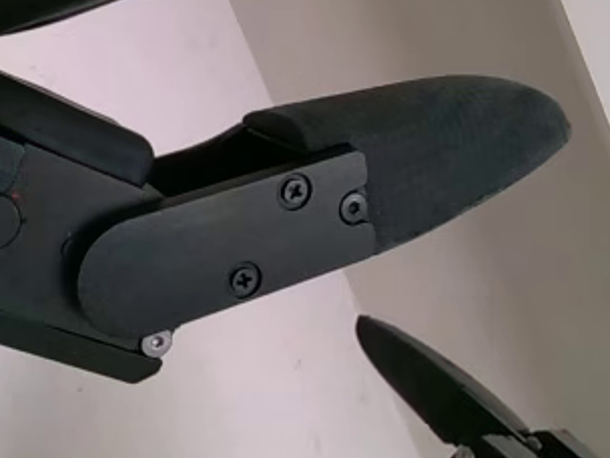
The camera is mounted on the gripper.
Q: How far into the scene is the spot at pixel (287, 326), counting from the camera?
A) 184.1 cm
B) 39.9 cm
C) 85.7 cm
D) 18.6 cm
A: B
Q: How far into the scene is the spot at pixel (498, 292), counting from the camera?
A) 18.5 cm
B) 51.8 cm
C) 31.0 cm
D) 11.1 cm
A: B
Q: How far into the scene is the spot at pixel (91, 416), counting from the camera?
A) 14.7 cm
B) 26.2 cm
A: B
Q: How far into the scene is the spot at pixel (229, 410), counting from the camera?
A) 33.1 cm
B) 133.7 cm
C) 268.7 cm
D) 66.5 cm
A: A
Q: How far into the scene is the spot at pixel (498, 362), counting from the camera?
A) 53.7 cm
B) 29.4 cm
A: A
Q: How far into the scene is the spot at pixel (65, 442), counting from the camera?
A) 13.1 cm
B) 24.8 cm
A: B
